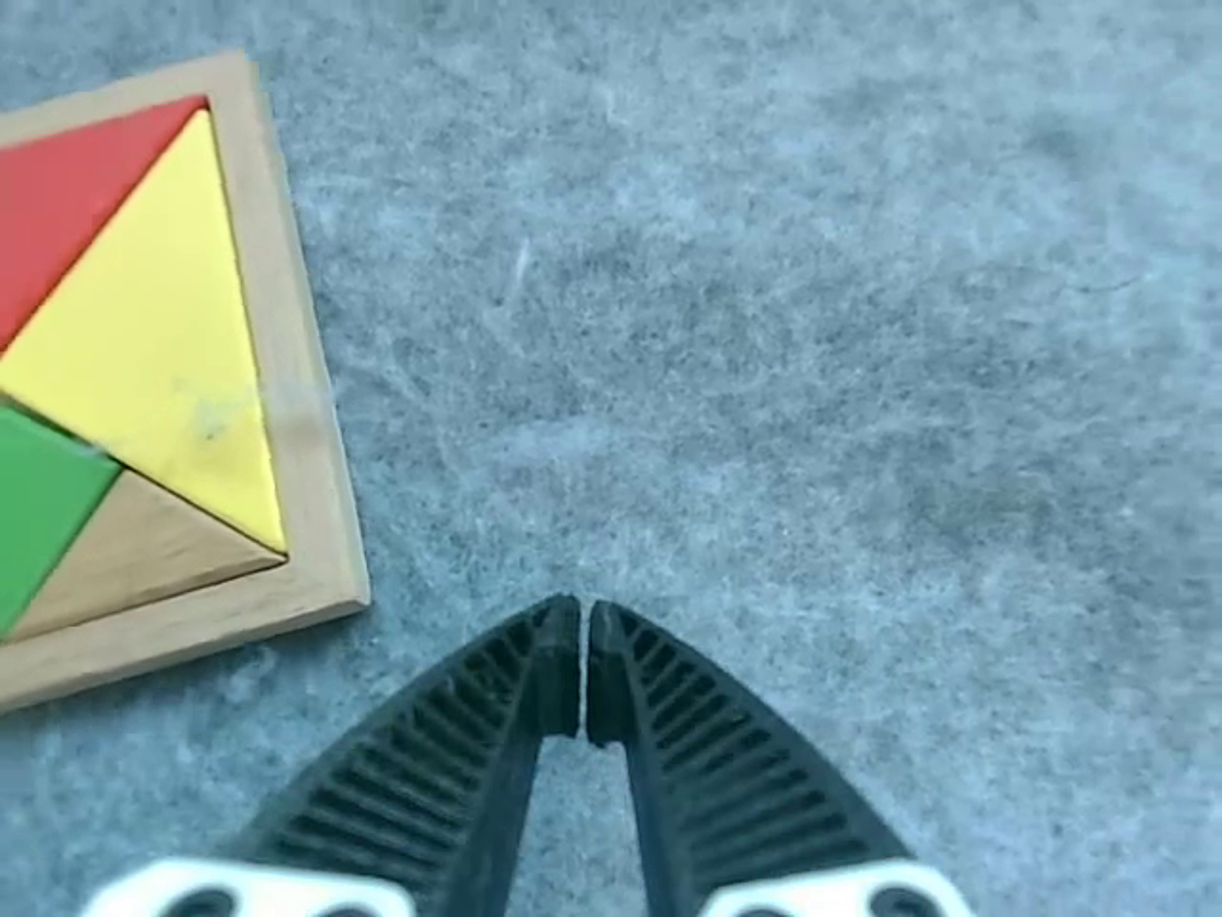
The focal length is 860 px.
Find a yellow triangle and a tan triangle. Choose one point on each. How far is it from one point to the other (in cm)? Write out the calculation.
Yellow triangle: pixel (134, 358), depth ≈ 15.7 cm
Tan triangle: pixel (146, 549), depth ≈ 14.6 cm
Offset across the image ≈ 3.4 cm
Depth offset = 15.7 - 14.6 = 1.1 cm
Total distance = sqrt(offset across the image^2 + depth offset^2) = sqrt(3.4^2 + 1.1^2) = 3.6 cm
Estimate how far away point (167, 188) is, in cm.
16.7
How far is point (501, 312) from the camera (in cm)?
16.3
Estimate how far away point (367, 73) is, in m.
0.183
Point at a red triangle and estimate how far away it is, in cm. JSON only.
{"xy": [65, 182], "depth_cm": 16.8}
